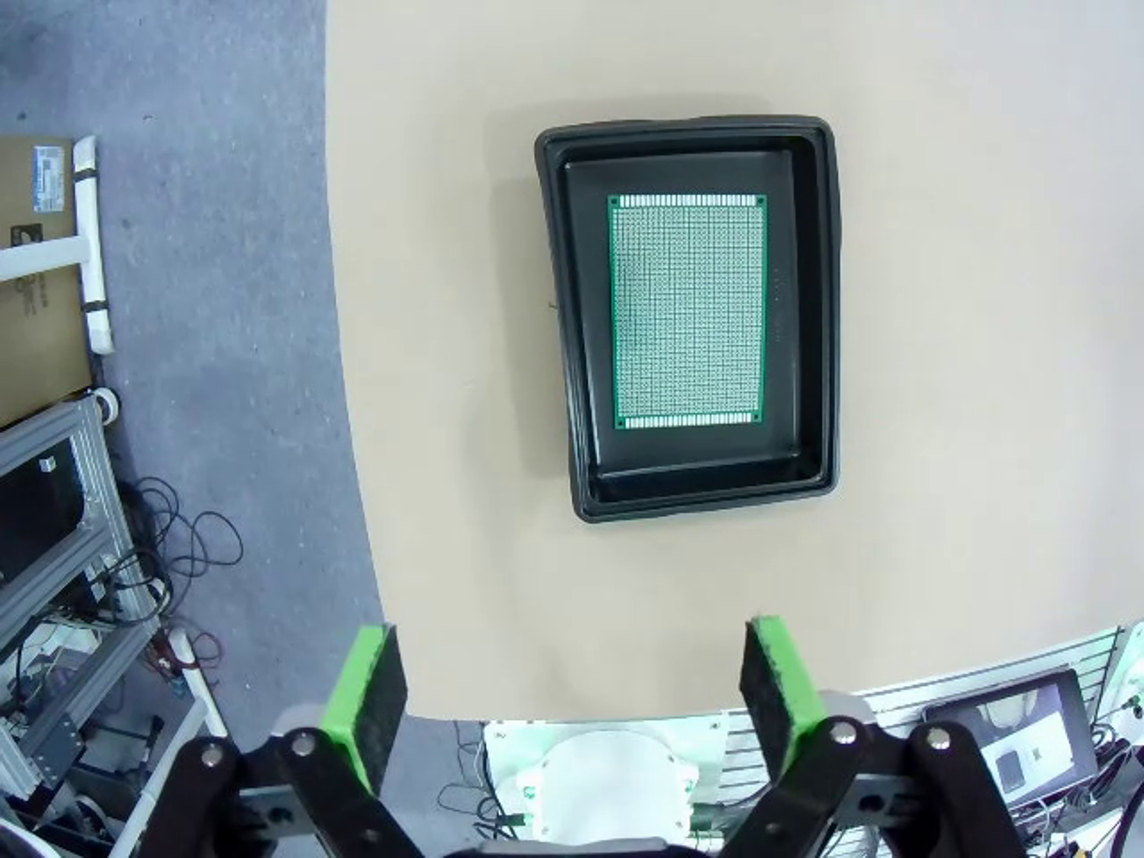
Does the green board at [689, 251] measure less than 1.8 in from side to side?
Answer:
nope
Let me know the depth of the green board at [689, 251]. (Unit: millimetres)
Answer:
The green board at [689, 251] sits about 305 mm away.
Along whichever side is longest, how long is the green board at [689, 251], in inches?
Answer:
4.7 in.
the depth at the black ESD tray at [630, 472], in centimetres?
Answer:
Looks like 34.3 cm.
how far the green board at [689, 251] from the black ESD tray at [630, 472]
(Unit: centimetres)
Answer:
12.0 cm or so.
